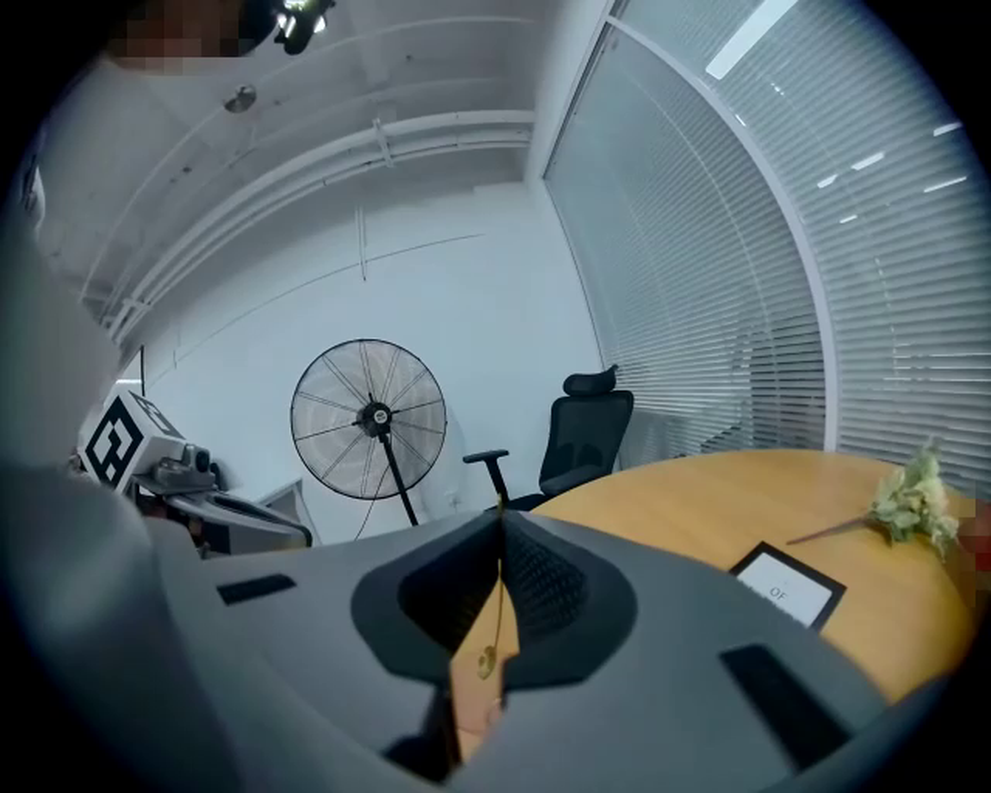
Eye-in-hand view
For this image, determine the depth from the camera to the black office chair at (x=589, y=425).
108.1 cm.
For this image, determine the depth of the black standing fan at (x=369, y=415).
104.8 cm.
